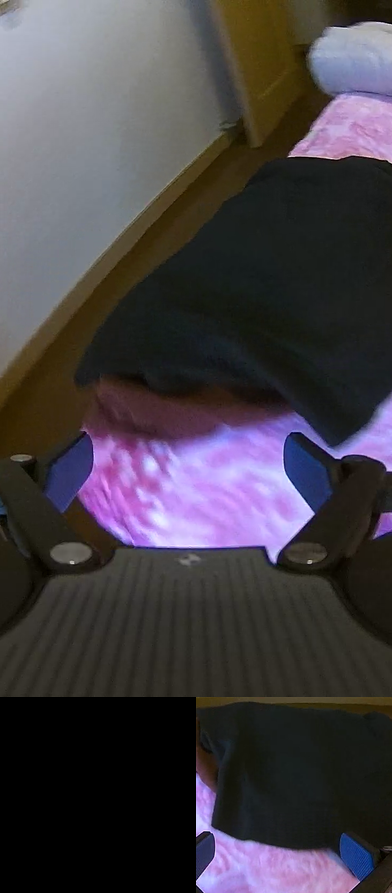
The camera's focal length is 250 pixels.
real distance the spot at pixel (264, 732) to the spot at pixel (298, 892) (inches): 9.6
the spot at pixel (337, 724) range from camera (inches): 17.2
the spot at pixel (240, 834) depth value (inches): 13.8
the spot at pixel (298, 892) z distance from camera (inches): 13.2
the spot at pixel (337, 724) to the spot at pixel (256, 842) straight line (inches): 9.7
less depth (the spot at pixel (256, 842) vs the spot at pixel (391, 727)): spot at pixel (256, 842)
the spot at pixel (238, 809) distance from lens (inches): 13.7
